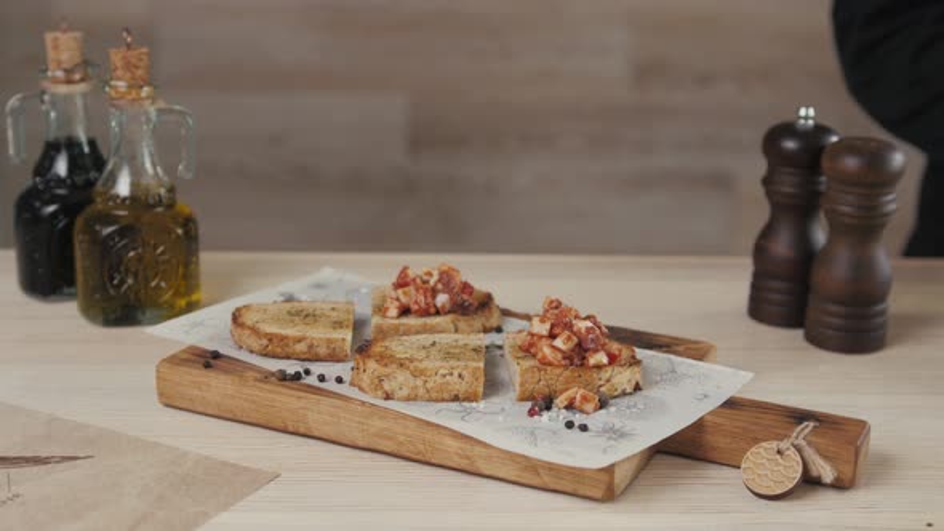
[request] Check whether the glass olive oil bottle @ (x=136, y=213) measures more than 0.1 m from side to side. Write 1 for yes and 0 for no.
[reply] 0
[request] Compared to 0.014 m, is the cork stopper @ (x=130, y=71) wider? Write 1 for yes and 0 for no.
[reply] 1
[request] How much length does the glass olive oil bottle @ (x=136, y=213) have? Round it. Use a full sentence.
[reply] In the real world, the longest dimension of the glass olive oil bottle @ (x=136, y=213) is about 0.2 m.
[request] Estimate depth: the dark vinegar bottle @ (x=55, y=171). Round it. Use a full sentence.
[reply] Seen from the camera, the dark vinegar bottle @ (x=55, y=171) lies at a depth of 1.4 m.
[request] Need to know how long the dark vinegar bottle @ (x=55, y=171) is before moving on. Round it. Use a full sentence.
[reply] The longest visible dimension of the dark vinegar bottle @ (x=55, y=171) is 0.2 m.
